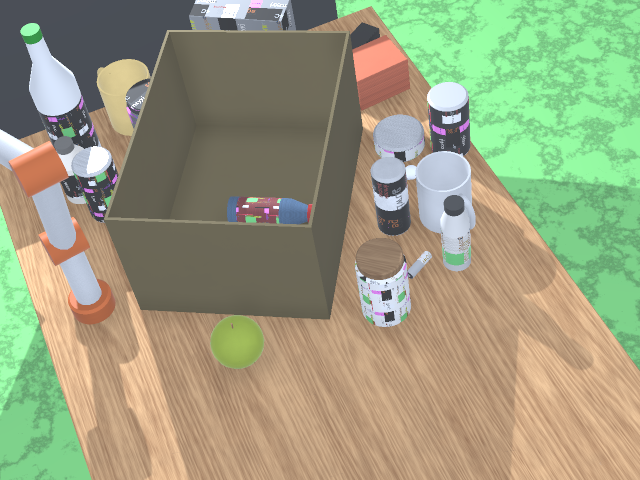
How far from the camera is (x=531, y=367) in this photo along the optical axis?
1707 mm

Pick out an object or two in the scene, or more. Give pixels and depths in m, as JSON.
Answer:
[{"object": "can", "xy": [391, 196], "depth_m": 1.811}]

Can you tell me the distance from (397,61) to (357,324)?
503 mm

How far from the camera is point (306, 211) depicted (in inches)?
74.56

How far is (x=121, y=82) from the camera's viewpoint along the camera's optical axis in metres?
2.120

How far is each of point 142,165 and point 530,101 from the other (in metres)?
1.445

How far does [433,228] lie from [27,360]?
47.37 inches

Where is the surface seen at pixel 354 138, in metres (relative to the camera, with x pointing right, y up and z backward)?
(0.057, 0.167, -1.962)

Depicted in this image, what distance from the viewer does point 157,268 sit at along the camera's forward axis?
1.764 meters

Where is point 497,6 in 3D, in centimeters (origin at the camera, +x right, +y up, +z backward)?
(48.3, 63.5, -324.6)

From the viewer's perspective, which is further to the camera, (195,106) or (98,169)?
(195,106)

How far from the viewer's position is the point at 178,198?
6.538 ft

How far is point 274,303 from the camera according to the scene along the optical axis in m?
1.791

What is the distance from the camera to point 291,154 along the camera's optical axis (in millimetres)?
2025

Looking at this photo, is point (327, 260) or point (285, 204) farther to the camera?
point (285, 204)

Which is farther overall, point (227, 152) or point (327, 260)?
point (227, 152)

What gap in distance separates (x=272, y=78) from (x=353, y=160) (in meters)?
0.192

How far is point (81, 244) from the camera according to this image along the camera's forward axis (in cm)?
173.0
